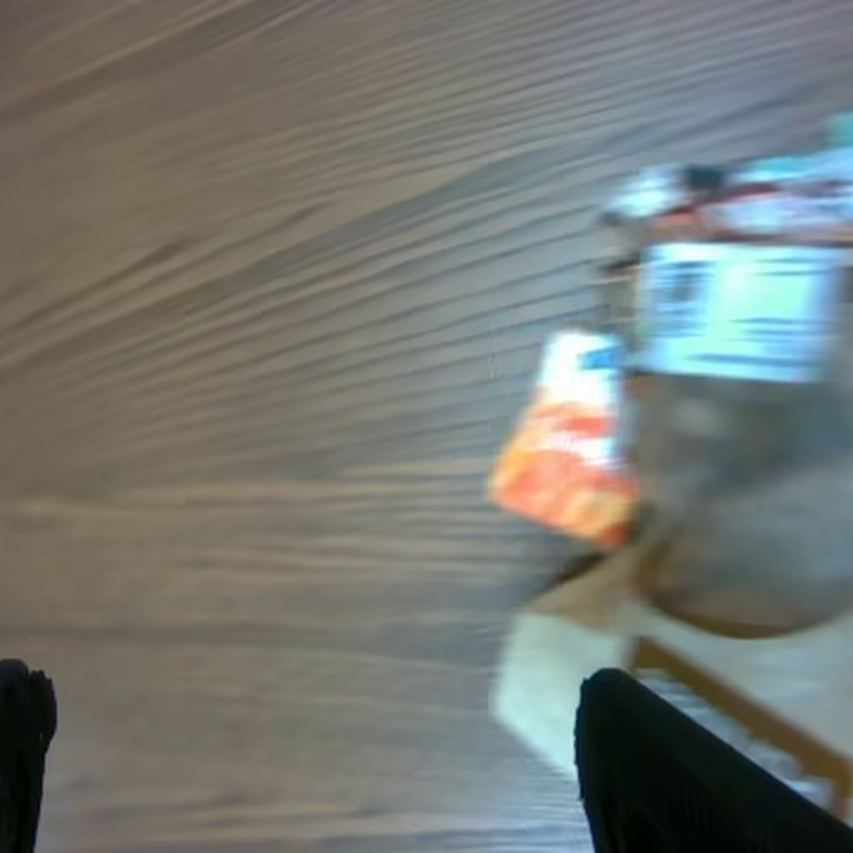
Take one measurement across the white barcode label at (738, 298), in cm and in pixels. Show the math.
True size: about 4.0 cm
Edge pixels: (736, 377), (741, 244)
Size in the image = sqrt((741 - 736)^2 + (377 - 244)^2) = 133 px
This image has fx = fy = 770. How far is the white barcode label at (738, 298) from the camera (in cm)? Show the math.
Depth = focal length * true size / size in the image = 770 * 4.0 / 133 = 23.2 cm
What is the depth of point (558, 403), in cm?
28.0
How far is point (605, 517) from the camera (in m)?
0.281
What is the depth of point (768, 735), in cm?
23.2
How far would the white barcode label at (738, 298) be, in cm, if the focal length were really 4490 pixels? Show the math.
Depth = focal length * true size / size in the image = 4490 * 4.0 / 133 = 135.0 cm
